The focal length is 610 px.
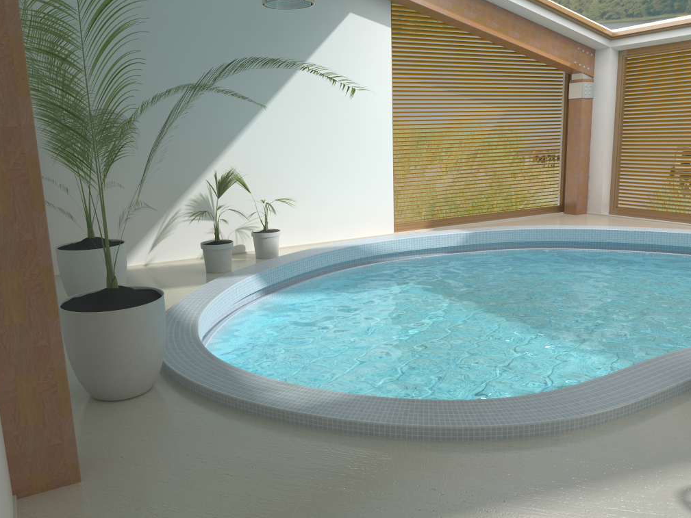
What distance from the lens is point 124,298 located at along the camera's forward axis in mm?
3910

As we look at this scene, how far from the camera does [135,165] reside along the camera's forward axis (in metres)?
7.96

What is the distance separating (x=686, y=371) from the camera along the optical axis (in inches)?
156

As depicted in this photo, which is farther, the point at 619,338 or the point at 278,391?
the point at 619,338

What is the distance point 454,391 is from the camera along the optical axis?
4.58 metres

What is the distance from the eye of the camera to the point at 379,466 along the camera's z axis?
309 centimetres

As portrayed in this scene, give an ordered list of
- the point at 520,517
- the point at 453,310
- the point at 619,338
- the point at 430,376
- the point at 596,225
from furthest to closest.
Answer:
1. the point at 596,225
2. the point at 453,310
3. the point at 619,338
4. the point at 430,376
5. the point at 520,517

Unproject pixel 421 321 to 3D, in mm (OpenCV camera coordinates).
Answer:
(788, 646, 6293)

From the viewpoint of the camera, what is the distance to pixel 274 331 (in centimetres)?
610

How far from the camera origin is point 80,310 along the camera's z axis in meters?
3.84

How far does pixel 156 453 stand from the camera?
3.29 meters

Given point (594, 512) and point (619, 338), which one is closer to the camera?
point (594, 512)

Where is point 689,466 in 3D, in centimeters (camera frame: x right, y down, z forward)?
(171, 103, 301)

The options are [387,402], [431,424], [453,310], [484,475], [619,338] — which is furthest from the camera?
[453,310]

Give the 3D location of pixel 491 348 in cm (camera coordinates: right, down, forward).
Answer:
(131, 80, 544)

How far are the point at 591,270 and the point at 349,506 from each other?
6523 mm

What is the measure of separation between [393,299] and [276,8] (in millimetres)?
3410

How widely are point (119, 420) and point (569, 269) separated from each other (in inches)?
257

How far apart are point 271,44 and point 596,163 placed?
261 inches

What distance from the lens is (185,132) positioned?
26.9 feet

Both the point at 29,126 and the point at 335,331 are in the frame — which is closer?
the point at 29,126

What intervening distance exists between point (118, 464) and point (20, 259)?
120 centimetres

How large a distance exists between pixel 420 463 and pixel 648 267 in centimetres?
652
